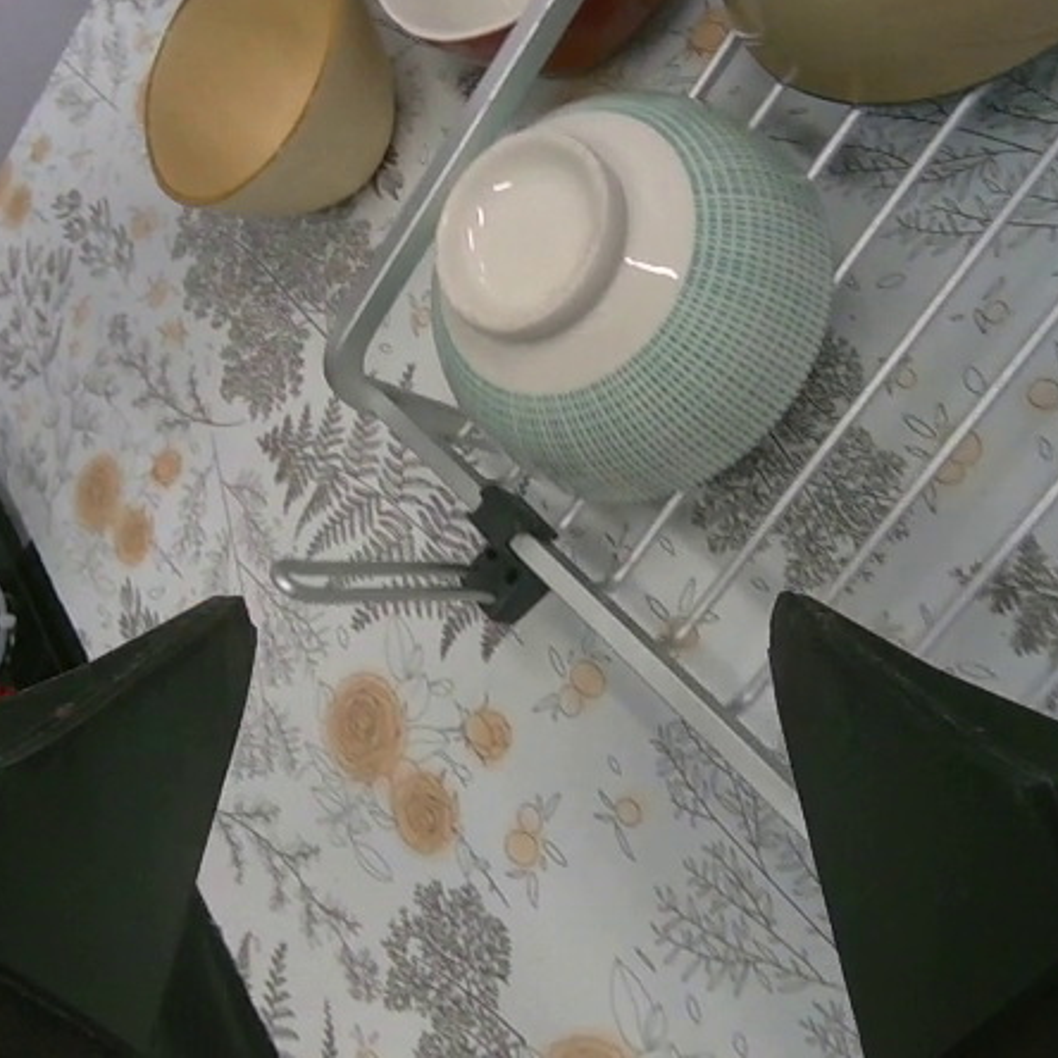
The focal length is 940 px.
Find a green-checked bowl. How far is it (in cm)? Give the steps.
Position in the image: (625, 299)
Edge pixels: (453, 189), (799, 392)
Apparent span = sqrt((799 - 453)**2 + (392 - 189)**2) = 401 px
Physical span ~ 9.7 cm
Distance from the camera = focal length * physical span / apparent span = 940 * 9.7 / 401 = 22.7 cm
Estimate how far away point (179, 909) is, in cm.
11.8
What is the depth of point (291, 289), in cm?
41.4
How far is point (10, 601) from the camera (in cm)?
48.3
